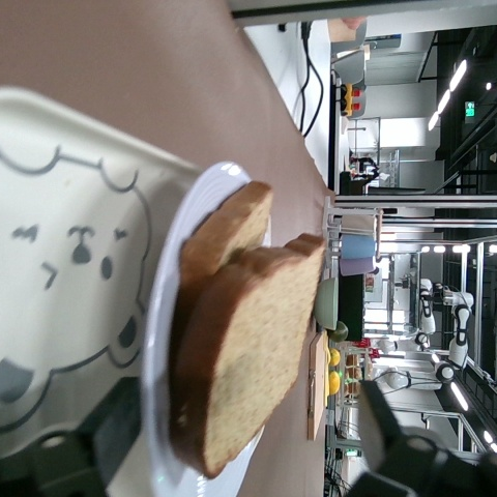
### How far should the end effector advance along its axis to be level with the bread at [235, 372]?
About 0.024m.

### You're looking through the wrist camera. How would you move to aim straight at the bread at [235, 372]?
Left by 0.009m, then up by 0.004m.

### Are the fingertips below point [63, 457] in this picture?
No.

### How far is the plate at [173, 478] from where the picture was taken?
About 0.184m.

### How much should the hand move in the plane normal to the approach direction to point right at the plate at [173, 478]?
Left by 0.037m, then down by 0.044m.

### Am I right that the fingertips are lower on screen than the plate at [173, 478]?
No.

